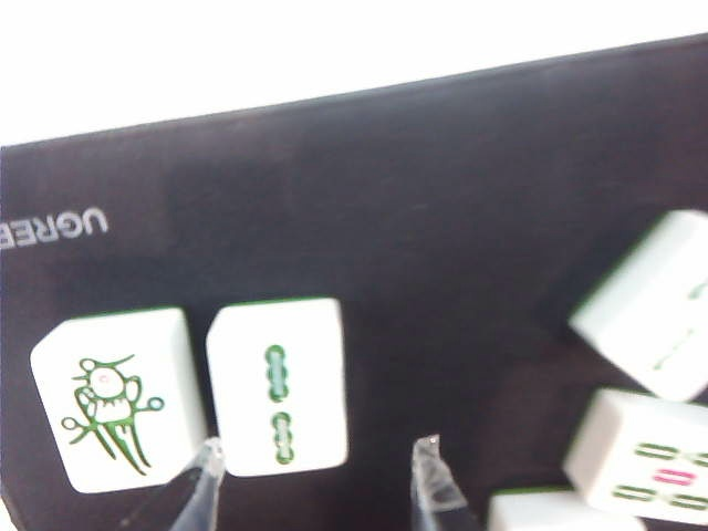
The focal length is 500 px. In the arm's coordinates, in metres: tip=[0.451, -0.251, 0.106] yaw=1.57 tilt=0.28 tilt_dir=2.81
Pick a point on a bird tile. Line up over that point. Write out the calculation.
Bird tile: at (116, 392)
Going straight down, the gripper lands at: (315, 379)
Error right in the image: about -0.049 m
Error up in the image: about -0.002 m
Image right, in the arm's axes = (cos(yaw), sin(yaw)) = (cos(1.57), sin(1.57)) = (0.001, 1.000)
Image up, in the arm's axes = (-sin(yaw), cos(yaw)) = (-1.000, 0.001)
Move = error right * image right + error up * image up = -0.049 * (0.001, 1.000) + (-0.002) * (-1.000, 0.001) = (0.002, -0.049) m
New position = tip + move = (0.451, -0.251) + (0.002, -0.049) = (0.453, -0.300) m
Distance to move = sqrt(0.002^2 + (-0.049)^2) = 0.049 m
Lined up already (within 0.02 m)? 0.049 >= 0.02, so no
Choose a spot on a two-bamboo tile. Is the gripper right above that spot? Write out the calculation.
Two-bamboo tile: at (278, 382)
Going straight down, the gripper lands at: (315, 379)
Error right in the image: about -0.009 m
Error up in the image: about 0.000 m
Image right, in the arm's axes = (cos(yaw), sin(yaw)) = (cos(1.57), sin(1.57)) = (0.001, 1.000)
Image up, in the arm's axes = (-sin(yaw), cos(yaw)) = (-1.000, 0.001)
Move = error right * image right + error up * image up = -0.009 * (0.001, 1.000) + 0.000 * (-1.000, 0.001) = (0.000, -0.009) m
New position = tip + move = (0.451, -0.251) + (0.000, -0.009) = (0.451, -0.260) m
Distance to move = sqrt(0.000^2 + (-0.009)^2) = 0.009 m
Lined up (within 0.02 m)? 0.009 < 0.02, so yes
